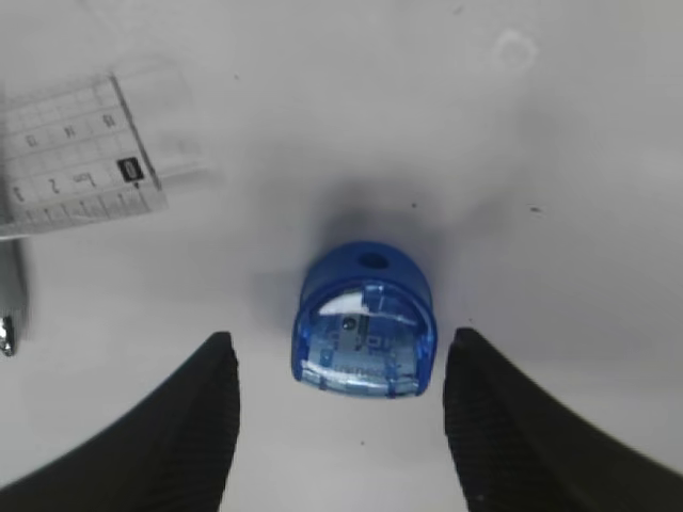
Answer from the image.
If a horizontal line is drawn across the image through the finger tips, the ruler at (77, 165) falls above it.
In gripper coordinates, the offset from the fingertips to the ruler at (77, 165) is 2.2 in left, 1.6 in up and 0.5 in forward.
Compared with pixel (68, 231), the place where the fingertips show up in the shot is lower.
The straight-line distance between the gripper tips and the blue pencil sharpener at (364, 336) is 0.3 in.
